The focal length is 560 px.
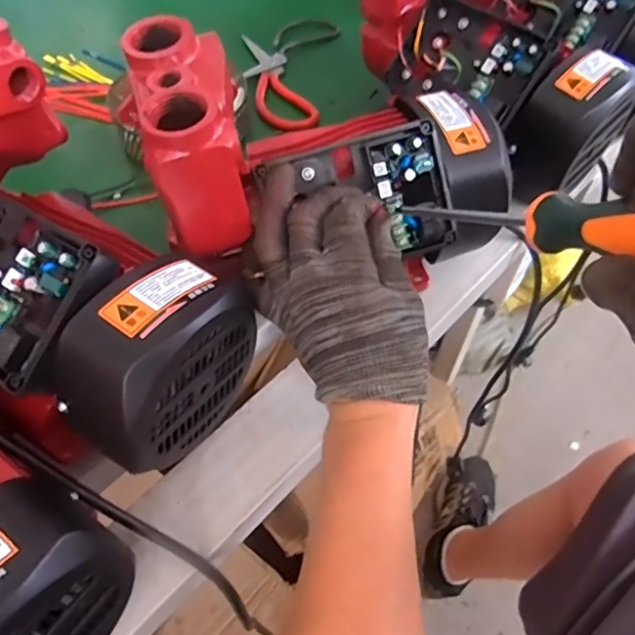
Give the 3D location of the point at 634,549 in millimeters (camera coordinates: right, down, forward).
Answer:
(304, 223, 534)

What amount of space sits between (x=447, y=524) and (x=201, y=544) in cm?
70.4

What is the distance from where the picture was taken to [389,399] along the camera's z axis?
322 mm

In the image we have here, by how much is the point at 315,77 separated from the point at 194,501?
50.2cm

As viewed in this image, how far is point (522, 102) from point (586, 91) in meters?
0.05

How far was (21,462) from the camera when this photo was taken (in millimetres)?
305

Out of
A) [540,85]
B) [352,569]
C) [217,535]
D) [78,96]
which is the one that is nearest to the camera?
[352,569]

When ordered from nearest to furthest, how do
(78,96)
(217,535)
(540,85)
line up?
(217,535) → (540,85) → (78,96)

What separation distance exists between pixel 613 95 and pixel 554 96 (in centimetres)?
5.1

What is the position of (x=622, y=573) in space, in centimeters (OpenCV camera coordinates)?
(28.8, 24.2, 52.4)

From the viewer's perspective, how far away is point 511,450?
3.975 ft

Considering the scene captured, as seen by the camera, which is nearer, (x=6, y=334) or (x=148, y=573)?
(x=6, y=334)

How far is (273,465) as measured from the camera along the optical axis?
1.287 feet

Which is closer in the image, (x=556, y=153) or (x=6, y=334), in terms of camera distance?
(x=6, y=334)

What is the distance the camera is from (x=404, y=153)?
1.231 feet

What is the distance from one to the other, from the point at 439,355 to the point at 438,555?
0.35 metres

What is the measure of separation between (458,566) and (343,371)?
73.4 cm

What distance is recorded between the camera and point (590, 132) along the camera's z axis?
1.449 feet

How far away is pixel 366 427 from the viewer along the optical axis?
316mm

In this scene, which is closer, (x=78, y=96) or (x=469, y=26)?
(x=469, y=26)

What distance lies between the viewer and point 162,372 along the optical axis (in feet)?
0.96

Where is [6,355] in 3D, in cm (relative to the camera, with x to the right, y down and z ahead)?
(-15.6, 1.9, 27.9)

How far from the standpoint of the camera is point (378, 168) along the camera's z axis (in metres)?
0.37
